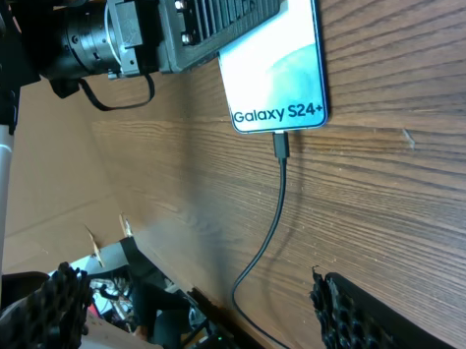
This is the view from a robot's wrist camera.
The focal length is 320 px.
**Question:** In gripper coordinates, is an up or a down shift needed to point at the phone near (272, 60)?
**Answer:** up

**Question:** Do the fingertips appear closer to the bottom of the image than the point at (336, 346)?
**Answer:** no

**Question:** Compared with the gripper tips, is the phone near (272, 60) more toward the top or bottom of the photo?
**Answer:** top

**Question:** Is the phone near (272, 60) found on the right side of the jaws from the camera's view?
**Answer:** yes

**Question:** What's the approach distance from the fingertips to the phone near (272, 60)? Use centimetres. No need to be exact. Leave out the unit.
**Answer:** 17

